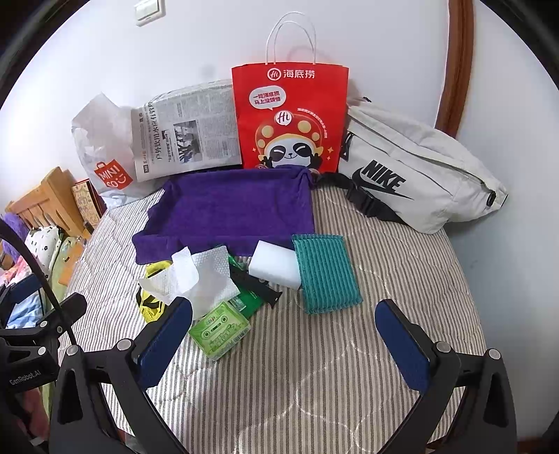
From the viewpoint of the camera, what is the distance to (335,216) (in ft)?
1.410

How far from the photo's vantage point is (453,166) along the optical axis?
27.9 centimetres

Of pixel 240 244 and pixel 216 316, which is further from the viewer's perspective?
pixel 240 244

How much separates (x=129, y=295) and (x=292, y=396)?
0.329 metres

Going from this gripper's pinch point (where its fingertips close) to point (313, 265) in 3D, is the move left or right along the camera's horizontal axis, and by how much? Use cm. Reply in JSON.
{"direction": "right", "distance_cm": 4.1}

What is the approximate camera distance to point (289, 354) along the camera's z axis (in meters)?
0.260

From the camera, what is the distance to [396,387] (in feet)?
0.703

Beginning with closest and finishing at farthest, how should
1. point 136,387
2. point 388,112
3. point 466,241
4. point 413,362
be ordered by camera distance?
point 136,387 → point 413,362 → point 388,112 → point 466,241

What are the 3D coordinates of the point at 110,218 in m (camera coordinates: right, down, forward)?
(-0.490, -0.055, 0.459)

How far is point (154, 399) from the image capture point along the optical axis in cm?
20.3

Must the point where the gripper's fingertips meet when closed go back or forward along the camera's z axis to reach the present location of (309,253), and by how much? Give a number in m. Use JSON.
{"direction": "forward", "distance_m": 0.181}

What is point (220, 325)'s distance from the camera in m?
0.263

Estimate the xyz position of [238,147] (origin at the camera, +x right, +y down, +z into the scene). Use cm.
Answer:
(-10.5, -20.8, 45.6)

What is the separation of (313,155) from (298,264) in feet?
0.908

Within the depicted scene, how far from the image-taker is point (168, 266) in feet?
0.998

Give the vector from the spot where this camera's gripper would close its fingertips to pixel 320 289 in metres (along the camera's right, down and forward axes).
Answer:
(0.049, 0.036, 0.162)

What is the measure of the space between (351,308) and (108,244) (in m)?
0.548

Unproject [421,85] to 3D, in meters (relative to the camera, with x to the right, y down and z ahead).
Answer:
(0.378, -0.417, 0.388)

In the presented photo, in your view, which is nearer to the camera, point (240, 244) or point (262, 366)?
point (262, 366)

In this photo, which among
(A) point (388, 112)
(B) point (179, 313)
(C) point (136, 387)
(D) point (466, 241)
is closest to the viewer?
(C) point (136, 387)

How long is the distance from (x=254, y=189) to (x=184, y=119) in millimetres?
238

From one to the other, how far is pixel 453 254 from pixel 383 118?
1.056 feet

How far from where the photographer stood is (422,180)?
33.2 cm

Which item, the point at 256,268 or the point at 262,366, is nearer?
the point at 262,366

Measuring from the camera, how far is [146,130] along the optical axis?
0.397 m

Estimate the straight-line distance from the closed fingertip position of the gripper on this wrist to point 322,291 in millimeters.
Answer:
175

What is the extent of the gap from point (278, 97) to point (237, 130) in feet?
0.388
